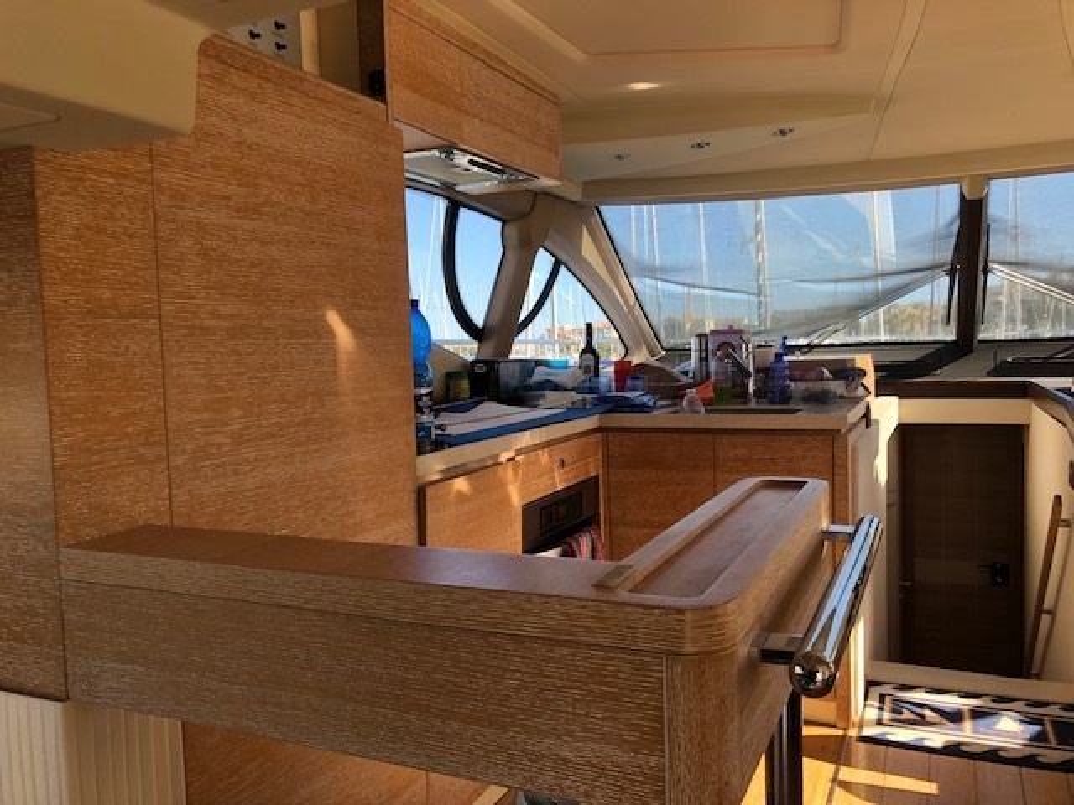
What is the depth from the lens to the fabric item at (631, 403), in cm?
310.0
